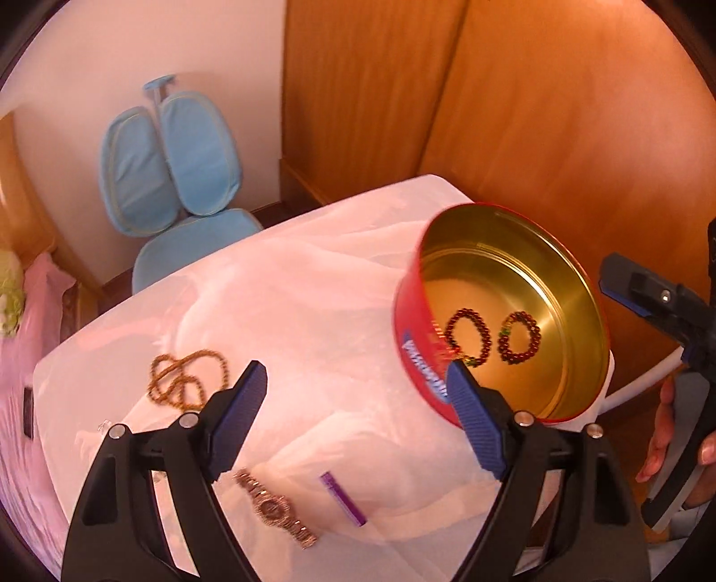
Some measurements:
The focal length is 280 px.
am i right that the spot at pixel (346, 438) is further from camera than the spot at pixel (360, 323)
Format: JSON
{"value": false}
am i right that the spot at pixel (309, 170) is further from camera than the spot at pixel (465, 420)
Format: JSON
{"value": true}
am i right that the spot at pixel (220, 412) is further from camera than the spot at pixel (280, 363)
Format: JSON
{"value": false}
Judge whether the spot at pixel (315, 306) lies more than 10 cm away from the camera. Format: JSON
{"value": true}
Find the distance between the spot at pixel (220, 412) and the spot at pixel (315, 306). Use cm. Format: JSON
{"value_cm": 21.5}
